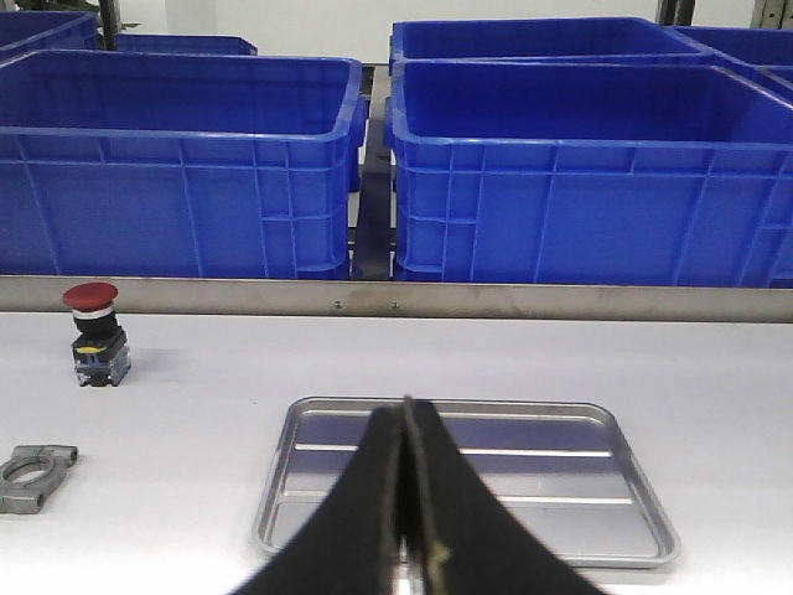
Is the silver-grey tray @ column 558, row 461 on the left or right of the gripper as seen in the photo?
To grasp the silver-grey tray @ column 558, row 461, the jaws have to slide right.
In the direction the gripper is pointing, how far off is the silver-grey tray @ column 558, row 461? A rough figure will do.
Depth-wise, along the approach, the silver-grey tray @ column 558, row 461 lies in front of the fingers by 24 cm.
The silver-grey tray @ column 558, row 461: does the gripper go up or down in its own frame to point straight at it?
In the end effector's frame, pointing straight at the silver-grey tray @ column 558, row 461 requires the gripper to move down.
